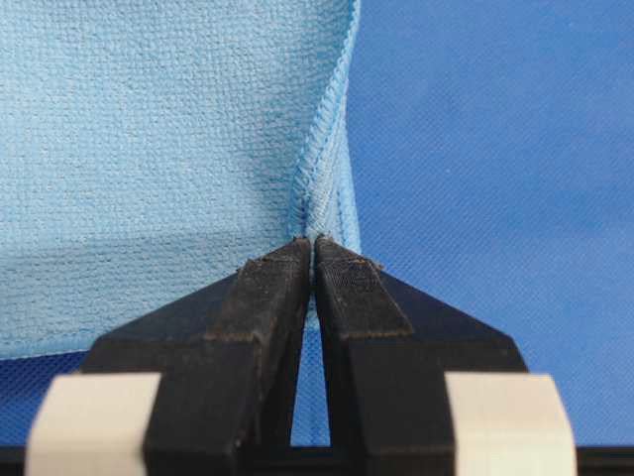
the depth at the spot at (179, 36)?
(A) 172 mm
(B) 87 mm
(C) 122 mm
A
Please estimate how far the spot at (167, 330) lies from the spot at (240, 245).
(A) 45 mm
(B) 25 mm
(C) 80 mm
C
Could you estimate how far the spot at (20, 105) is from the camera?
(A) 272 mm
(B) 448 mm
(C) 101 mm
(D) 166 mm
D
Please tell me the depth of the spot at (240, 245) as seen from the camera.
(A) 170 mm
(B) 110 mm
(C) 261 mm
A
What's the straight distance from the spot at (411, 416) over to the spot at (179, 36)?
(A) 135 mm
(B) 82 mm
A
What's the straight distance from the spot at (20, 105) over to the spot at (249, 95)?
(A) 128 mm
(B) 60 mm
B
